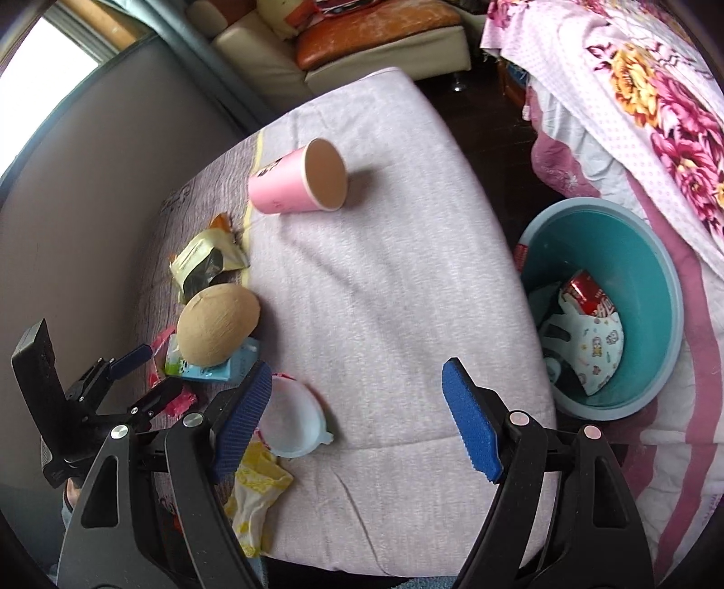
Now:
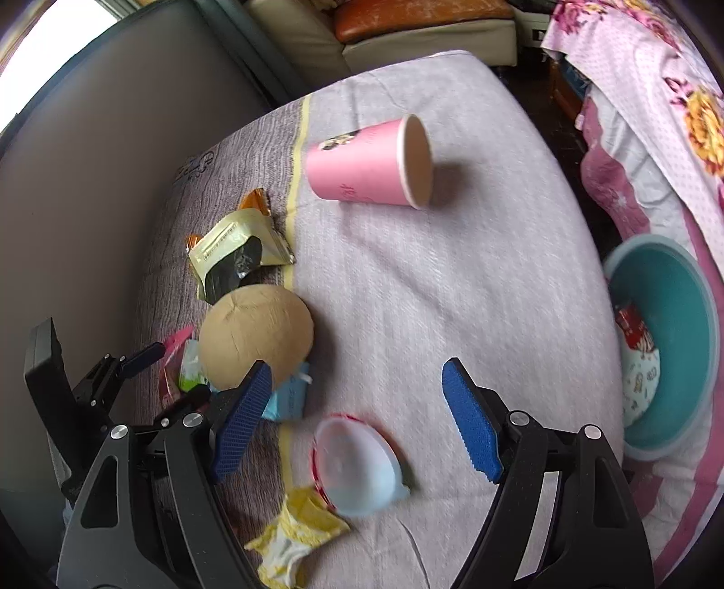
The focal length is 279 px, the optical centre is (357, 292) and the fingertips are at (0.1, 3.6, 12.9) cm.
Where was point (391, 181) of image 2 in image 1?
[303, 194]
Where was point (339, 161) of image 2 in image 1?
[268, 183]
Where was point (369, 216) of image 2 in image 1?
[300, 223]
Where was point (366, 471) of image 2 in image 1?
[298, 420]
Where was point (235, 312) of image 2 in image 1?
[201, 302]
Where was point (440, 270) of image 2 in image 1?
[350, 255]
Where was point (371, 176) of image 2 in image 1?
[289, 192]
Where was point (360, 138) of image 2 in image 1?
[281, 164]
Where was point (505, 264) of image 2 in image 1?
[402, 242]
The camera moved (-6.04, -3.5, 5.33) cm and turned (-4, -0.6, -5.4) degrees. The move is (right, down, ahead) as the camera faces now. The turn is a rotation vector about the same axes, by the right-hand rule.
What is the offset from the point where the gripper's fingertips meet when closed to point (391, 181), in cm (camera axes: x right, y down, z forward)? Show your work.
In image 1: (303, 194)
Lens distortion: too large to triangulate
Depth by eye: about 17.3 cm
Right of the camera: about 2.2 cm
Down from the camera: about -7.3 cm
Offset = (right, down, depth) - fingertips = (2.2, -7.3, 17.3) - (0.1, 3.6, 12.9) = (2.1, -10.9, 4.4) cm
Between the fingers? no
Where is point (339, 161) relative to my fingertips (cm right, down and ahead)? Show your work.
In image 1: (268, 183)
Lens distortion: too large to triangulate
Depth by eye: about 18.8 cm
Right of the camera: about -1.3 cm
Down from the camera: about -9.6 cm
Offset = (right, down, depth) - fingertips = (-1.3, -9.6, 18.8) - (0.1, 3.6, 12.9) = (-1.4, -13.2, 5.9) cm
Between the fingers? no
